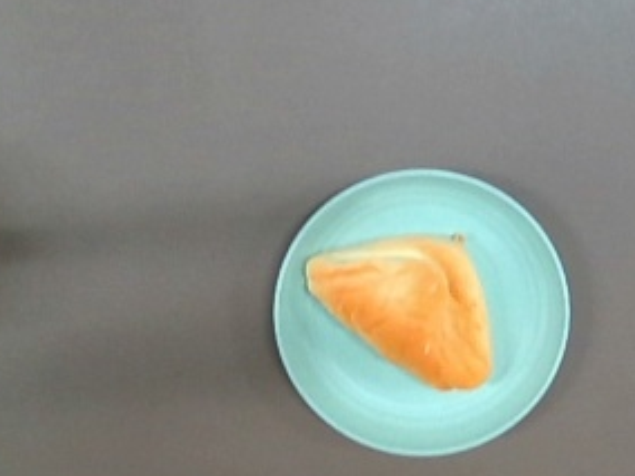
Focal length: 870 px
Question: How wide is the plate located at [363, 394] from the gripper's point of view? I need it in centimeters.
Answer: 20.1 centimeters.

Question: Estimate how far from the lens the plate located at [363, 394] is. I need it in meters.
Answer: 0.604 meters.

